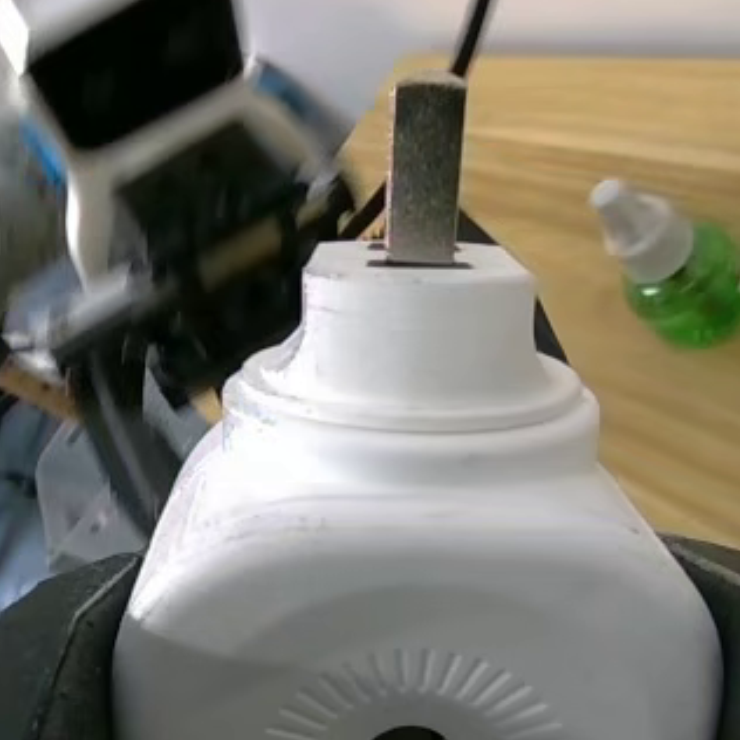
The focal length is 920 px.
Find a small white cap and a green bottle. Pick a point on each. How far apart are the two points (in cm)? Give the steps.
Small white cap: at (649, 235), depth: about 33.7 cm
Green bottle: at (689, 282), depth: about 34.9 cm
Offset across the image: about 2.5 cm
Depth offset = 34.9 - 33.7 = 1.2 cm
Straight-line distance = sqrt(offset across the image^2 + depth offset^2) = sqrt(2.5^2 + 1.2^2) = 2.8 cm
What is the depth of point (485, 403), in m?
0.078
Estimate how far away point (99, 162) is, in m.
0.175
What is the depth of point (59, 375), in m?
0.199
